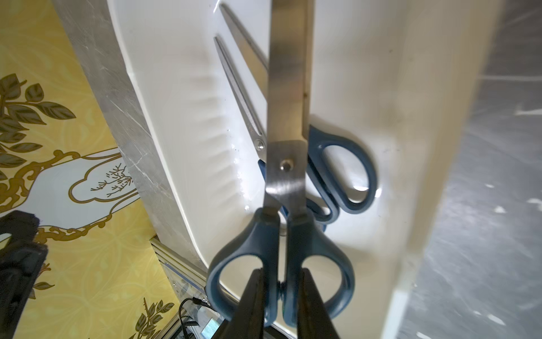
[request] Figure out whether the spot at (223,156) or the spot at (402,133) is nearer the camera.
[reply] Should be the spot at (402,133).
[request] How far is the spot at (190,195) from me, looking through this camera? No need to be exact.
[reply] Depth: 162 millimetres.
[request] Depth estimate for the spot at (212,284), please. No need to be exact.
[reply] About 91 millimetres from the camera.
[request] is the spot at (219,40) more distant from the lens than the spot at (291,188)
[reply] Yes.
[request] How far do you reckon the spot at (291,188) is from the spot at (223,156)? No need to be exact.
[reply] They're about 128 millimetres apart.
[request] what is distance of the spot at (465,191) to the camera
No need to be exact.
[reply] Maybe 111 millimetres.
